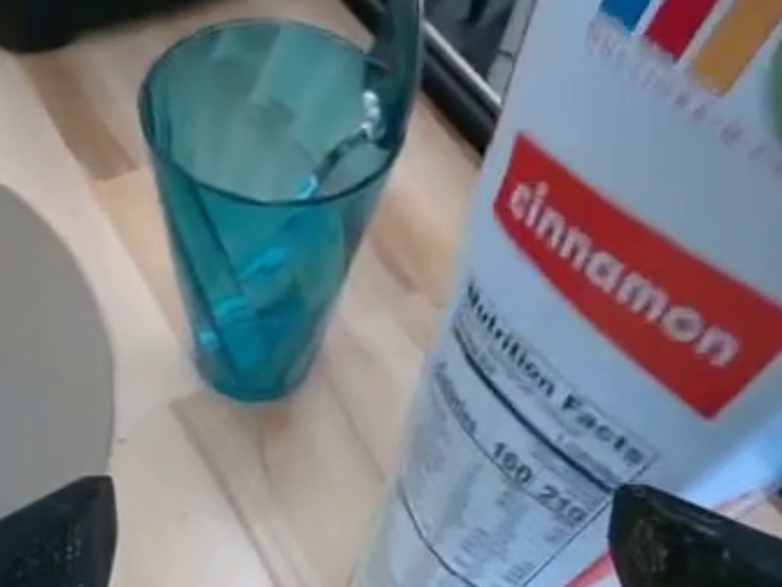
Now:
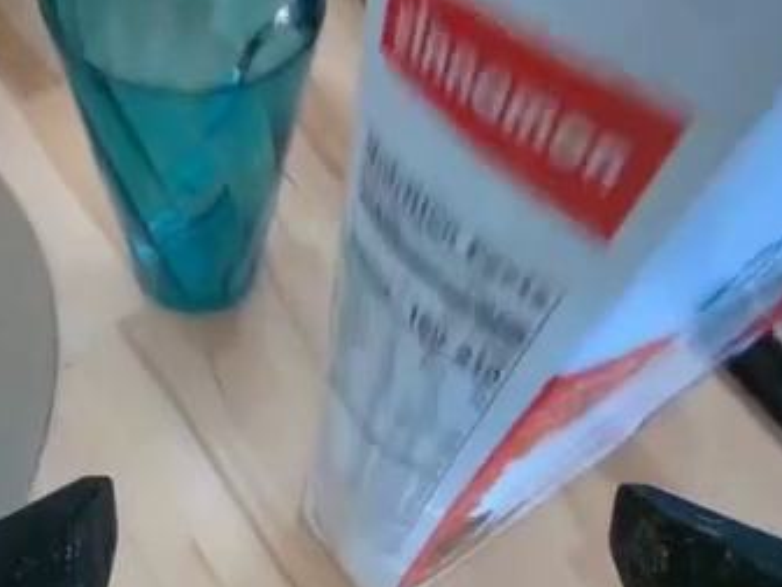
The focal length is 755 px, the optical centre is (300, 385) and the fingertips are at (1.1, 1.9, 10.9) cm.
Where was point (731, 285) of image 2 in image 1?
out of view
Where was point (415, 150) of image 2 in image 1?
[519, 308]
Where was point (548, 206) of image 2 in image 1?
[654, 377]
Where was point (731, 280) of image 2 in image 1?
out of view
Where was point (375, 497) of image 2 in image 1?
out of view
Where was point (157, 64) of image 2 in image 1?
[236, 164]
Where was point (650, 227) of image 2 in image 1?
[756, 411]
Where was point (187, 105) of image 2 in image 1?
[266, 207]
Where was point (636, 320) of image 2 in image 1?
[727, 483]
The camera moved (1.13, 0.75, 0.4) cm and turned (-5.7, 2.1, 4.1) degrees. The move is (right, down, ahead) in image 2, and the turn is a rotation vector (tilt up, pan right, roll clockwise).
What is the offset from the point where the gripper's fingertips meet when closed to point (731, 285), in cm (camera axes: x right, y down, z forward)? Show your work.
In image 1: out of view, so can't triangulate
Depth by eye ≈ 13.8 cm
Right of the camera = (x - centre x) * depth / focal length = (731 - 300) * 13.8 / 755 = 7.9 cm
Down from the camera = (y - centre y) * depth / focal length = (285 - 385) * 13.8 / 755 = -1.8 cm
From the fingertips = (right, down, depth) - fingertips = (7.9, -1.8, 13.8) - (1.1, 1.9, 10.9) = (6.8, -3.7, 2.9) cm
Between the fingers? no
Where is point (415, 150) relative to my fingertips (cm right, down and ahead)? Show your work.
In image 1: (519, 308)
Lens distortion: small
Corrected for the turn = (519, 308) rotated by (5.7, -2.1, -4.1) degrees = (484, 218)
Shift in x = 484 - 415 = 69 px
Pixels from centre = 484 - 300 = 184 px
Depth = (focal length * move right - pixels from centre * move ahead) / shift = (755 * 1.13 - 184 * 0.4) / 69 = (853.15 - 73.6) / 69 = 779.55 / 69 = 11.3 cm
Right of the camera = (x - centre x) * depth / focal length = (415 - 300) * 11.3 / 755 = 1.7 cm
Down from the camera = (y - centre y) * depth / focal length = (150 - 385) * 11.3 / 755 = -3.5 cm
From the fingertips = (right, down, depth) - fingertips = (1.7, -3.5, 11.3) - (1.1, 1.9, 10.9) = (0.6, -5.4, 0.4) cm
Between the fingers? no
